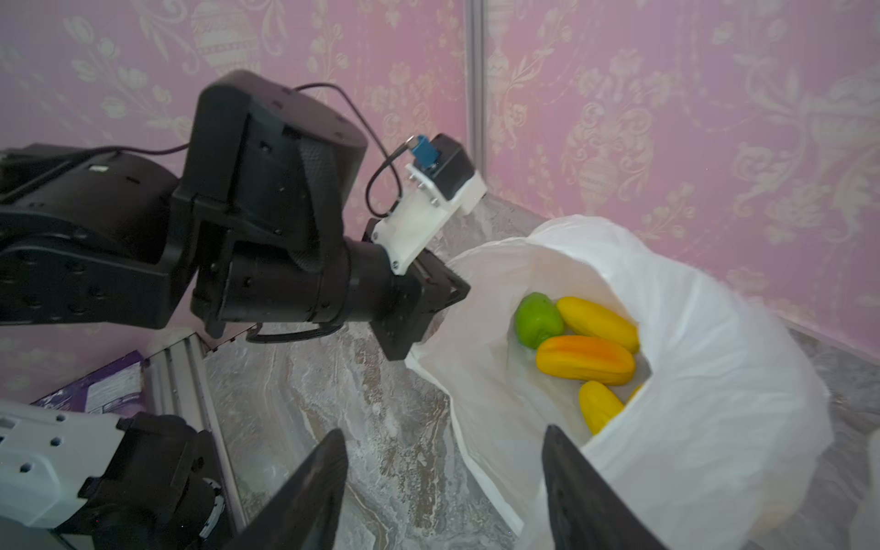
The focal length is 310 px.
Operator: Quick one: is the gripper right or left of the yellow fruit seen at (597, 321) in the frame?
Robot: left
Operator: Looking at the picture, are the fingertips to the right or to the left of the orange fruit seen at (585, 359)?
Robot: left
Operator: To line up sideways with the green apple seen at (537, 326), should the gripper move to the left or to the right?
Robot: right
